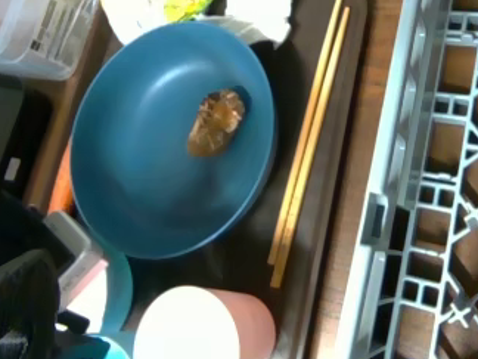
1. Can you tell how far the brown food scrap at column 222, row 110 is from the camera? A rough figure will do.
Roughly 41 centimeters.
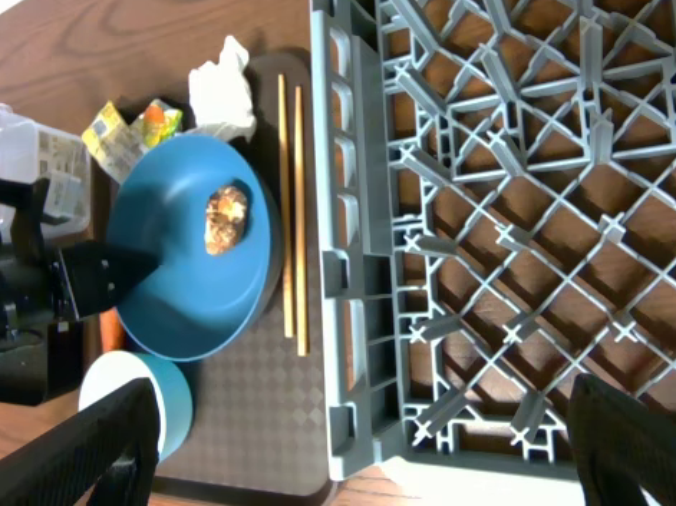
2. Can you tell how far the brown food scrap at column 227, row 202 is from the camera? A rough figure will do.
Roughly 42 centimeters.
